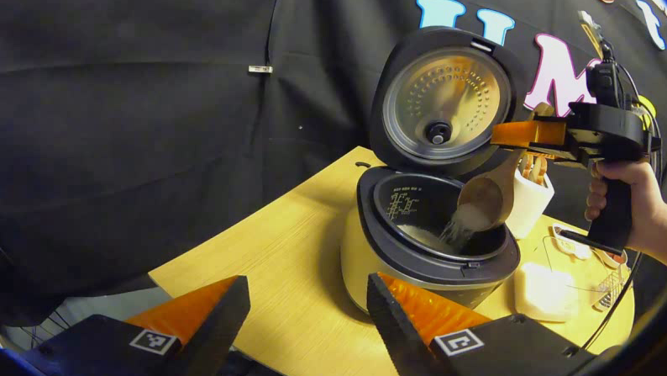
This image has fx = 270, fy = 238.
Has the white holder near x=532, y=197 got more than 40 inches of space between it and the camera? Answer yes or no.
no
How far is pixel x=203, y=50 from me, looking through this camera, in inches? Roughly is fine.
roughly 24 inches
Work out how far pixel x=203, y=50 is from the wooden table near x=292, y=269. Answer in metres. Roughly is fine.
roughly 0.71 metres
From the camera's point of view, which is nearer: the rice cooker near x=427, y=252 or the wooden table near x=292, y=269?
the rice cooker
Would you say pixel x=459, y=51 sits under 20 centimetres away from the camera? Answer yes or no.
no
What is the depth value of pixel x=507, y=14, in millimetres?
roughly 563 millimetres
